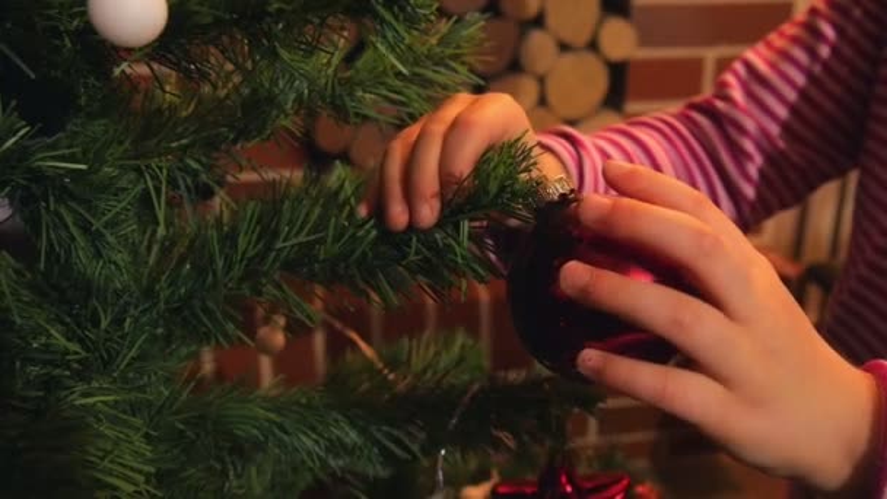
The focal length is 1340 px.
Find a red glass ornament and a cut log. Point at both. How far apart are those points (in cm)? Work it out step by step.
Red glass ornament: pixel (560, 311), depth ≈ 51.4 cm
Cut log: pixel (576, 85), depth ≈ 128.7 cm
Gap across the image ≈ 19.9 cm
Depth gap = 128.7 - 51.4 = 77.3 cm
Straight-line distance = sqrt(gap across the image^2 + depth gap^2) = sqrt(19.9^2 + 77.3^2) = 79.8 cm
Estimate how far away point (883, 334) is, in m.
0.80
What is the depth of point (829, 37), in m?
0.86
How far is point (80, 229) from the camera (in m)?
0.51
